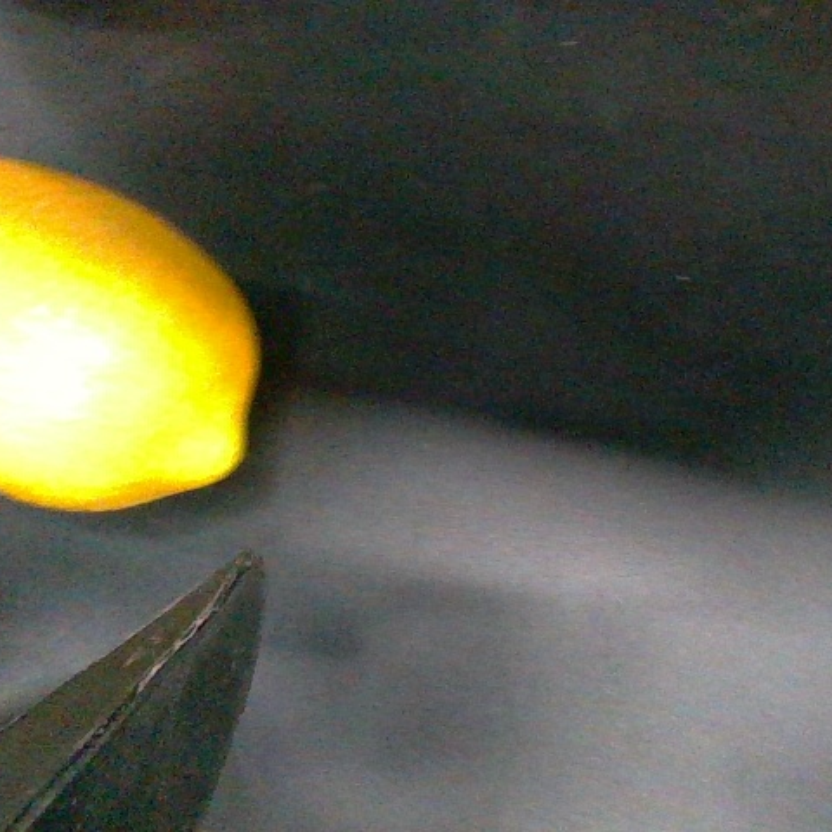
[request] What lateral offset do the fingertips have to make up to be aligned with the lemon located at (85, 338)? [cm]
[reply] Should be 8.7 cm left.
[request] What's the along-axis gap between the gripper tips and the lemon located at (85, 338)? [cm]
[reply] Approx. 4.6 cm.
